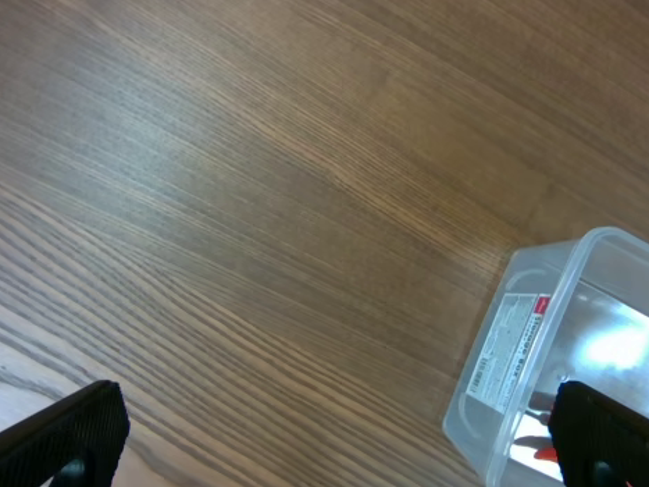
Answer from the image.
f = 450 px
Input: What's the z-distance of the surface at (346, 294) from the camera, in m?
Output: It's about 0.341 m away.
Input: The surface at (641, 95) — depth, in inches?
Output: Roughly 15.2 in from the viewpoint.
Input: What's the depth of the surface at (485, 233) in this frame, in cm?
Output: The depth is 36.0 cm.
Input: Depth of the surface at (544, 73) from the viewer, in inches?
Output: Maybe 14.7 in.
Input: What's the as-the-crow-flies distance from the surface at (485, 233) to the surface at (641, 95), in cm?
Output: Estimated: 19.8 cm.
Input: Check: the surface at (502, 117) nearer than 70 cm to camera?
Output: yes
